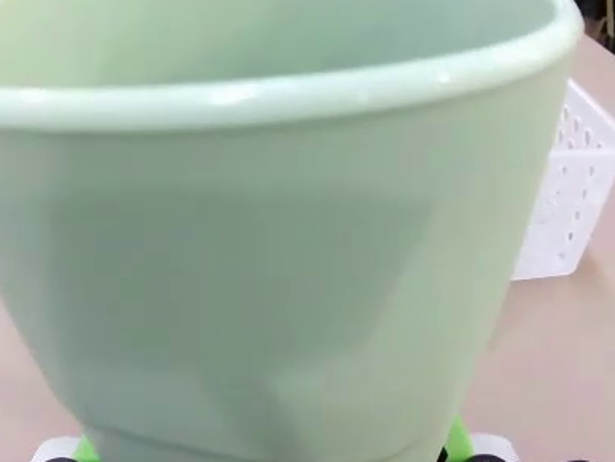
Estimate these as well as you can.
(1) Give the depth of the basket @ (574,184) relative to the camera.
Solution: 21.5 cm, roughly.
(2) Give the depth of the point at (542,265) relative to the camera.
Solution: 25.2 cm, roughly.
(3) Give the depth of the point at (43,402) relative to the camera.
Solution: 20.9 cm, roughly.
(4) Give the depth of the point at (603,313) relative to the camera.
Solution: 23.6 cm, roughly.
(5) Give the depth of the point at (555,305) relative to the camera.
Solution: 24.3 cm, roughly.
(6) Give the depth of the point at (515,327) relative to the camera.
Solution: 23.4 cm, roughly.
